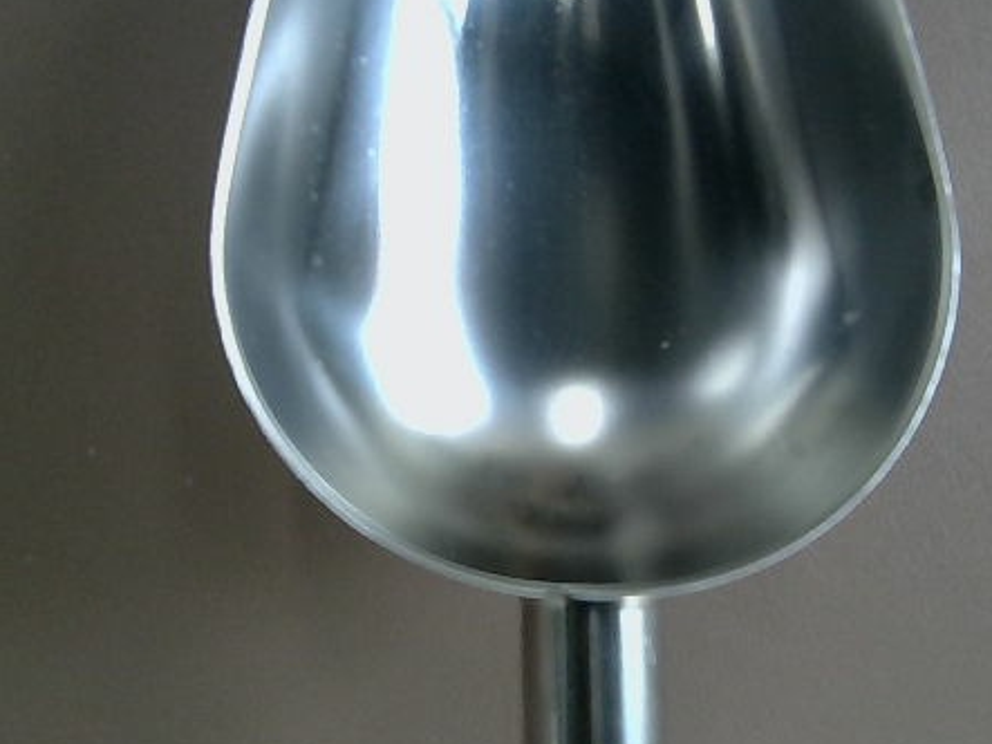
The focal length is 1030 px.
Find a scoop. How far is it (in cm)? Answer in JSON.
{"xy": [590, 256], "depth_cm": 15.3}
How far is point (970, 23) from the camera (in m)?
0.20
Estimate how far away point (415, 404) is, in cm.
14.4
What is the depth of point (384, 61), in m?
0.15
